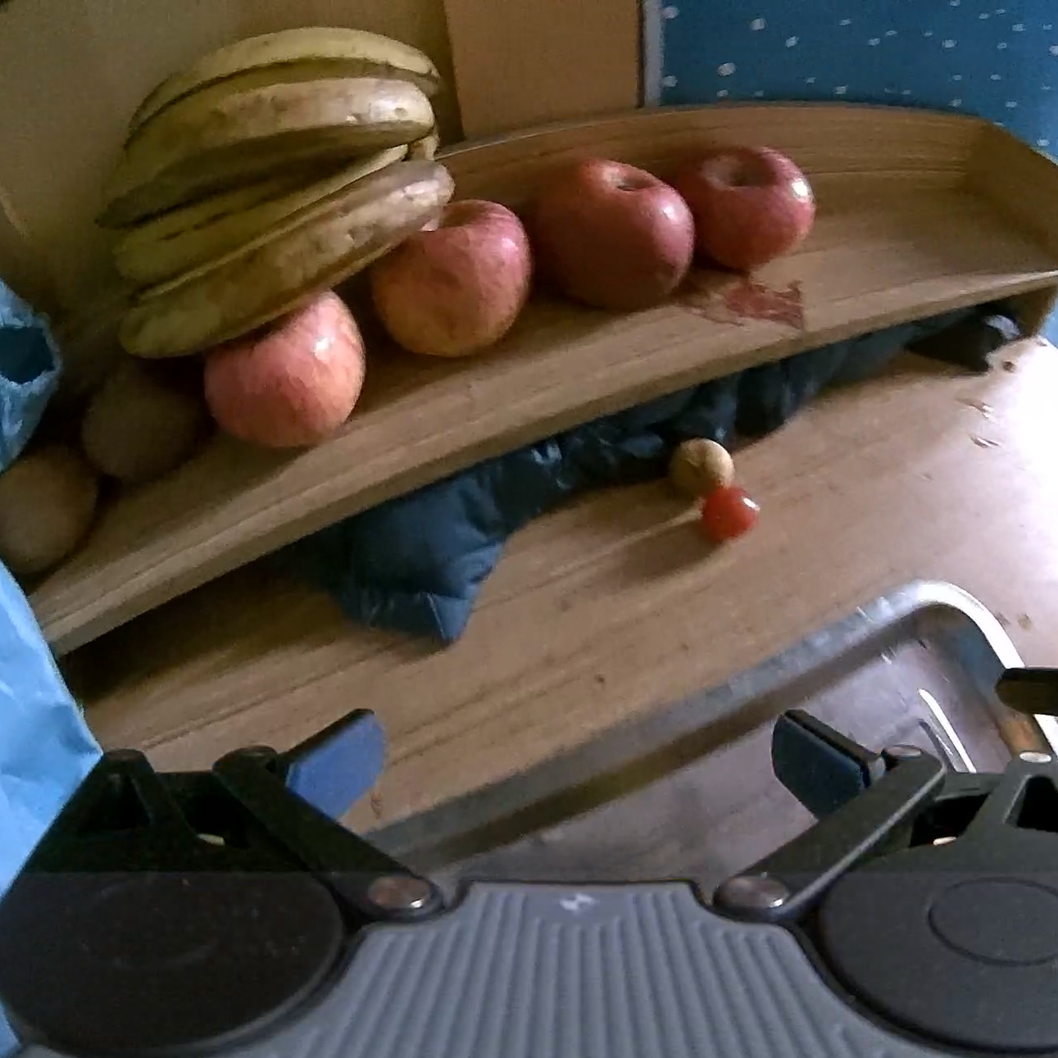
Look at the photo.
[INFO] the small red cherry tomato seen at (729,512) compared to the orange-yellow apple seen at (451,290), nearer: The orange-yellow apple
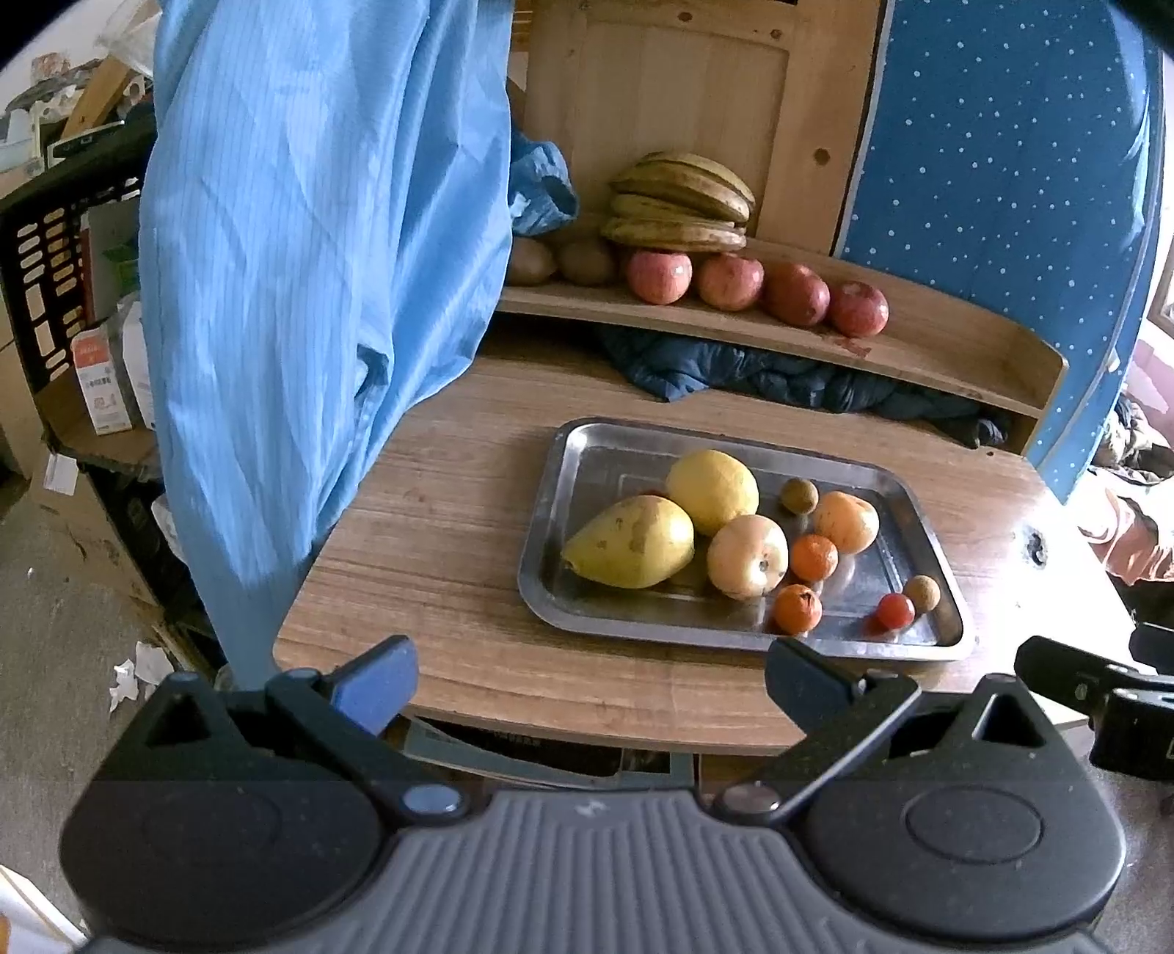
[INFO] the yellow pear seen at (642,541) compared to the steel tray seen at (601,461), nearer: The yellow pear
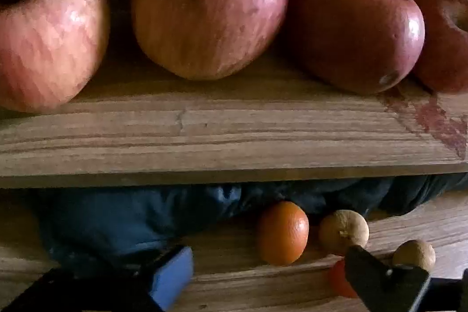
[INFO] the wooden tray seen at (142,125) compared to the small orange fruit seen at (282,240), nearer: The wooden tray
